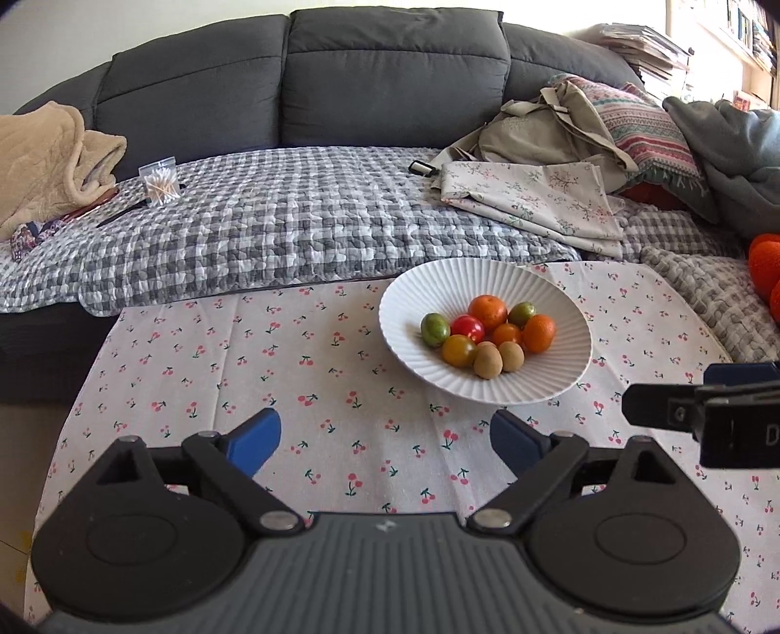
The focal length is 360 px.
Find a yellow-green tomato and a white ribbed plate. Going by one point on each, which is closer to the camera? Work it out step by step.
Yellow-green tomato: pixel (458, 350), depth ≈ 31.8 cm
White ribbed plate: pixel (445, 287), depth ≈ 40.9 cm
Comparison: 31.8 < 40.9
Closer to the camera: yellow-green tomato
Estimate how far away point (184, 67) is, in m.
0.686
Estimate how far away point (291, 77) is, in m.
0.757
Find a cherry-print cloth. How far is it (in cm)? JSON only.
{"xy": [369, 439], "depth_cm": 29.1}
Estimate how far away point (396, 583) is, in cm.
4.5
